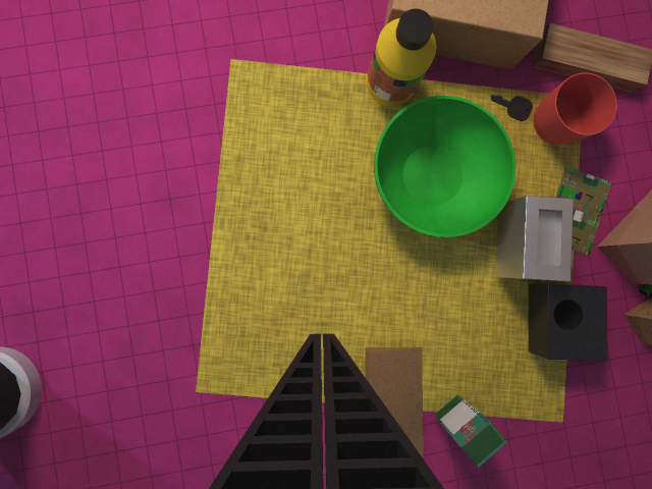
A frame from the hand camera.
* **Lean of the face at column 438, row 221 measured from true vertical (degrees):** 47
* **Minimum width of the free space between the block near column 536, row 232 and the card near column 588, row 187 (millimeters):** 6
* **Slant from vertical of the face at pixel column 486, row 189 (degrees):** 43
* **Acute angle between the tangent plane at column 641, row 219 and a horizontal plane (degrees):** 90
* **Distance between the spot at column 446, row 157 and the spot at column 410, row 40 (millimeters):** 150
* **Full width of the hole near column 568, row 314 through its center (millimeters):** 30
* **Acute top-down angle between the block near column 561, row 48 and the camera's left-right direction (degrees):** 13
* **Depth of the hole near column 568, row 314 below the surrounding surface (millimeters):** 36
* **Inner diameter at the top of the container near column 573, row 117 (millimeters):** 61
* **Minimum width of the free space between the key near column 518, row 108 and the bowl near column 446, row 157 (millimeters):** 49
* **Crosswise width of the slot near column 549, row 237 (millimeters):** 23
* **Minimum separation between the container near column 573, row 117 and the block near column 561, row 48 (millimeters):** 24
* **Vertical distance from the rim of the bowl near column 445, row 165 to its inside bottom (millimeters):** 46
